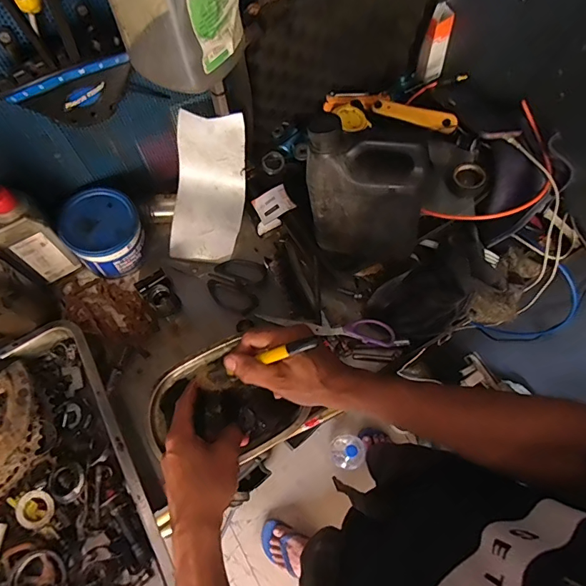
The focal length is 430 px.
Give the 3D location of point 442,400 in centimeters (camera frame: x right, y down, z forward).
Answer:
(14.7, 10.5, 41.8)

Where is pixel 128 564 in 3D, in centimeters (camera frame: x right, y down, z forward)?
(-18.5, 30.5, 48.1)

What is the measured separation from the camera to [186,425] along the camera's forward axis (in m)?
0.439

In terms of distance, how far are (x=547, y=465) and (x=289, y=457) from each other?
1045 mm

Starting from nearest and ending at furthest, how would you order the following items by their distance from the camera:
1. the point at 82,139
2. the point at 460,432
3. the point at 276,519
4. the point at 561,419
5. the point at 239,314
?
the point at 561,419
the point at 460,432
the point at 82,139
the point at 239,314
the point at 276,519

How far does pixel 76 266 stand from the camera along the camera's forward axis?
64.1 cm

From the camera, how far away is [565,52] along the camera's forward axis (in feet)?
1.830

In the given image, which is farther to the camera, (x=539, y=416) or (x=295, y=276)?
(x=295, y=276)

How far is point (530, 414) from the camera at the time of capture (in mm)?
378

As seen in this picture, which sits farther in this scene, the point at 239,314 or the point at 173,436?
the point at 239,314

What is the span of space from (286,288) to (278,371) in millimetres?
198

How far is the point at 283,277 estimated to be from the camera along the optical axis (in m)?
0.630

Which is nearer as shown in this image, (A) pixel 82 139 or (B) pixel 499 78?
(A) pixel 82 139

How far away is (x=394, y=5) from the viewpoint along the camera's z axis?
586 millimetres

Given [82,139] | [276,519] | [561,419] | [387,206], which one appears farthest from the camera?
[276,519]

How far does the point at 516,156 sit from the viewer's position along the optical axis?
0.614m

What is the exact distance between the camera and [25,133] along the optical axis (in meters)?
0.504

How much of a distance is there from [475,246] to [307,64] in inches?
13.48

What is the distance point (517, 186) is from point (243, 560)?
121.3cm

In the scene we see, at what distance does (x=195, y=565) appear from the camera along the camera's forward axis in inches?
13.94

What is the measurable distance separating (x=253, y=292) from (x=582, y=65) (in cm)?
53.2

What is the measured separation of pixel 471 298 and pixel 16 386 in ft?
1.976

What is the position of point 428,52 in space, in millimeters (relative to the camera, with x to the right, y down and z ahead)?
(222, -394, 699)
